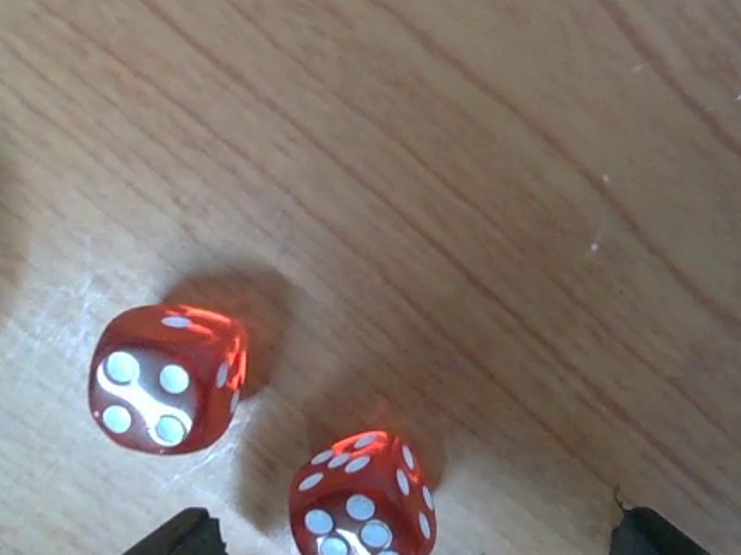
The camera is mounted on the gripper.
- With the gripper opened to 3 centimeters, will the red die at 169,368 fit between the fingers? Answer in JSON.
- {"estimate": true}
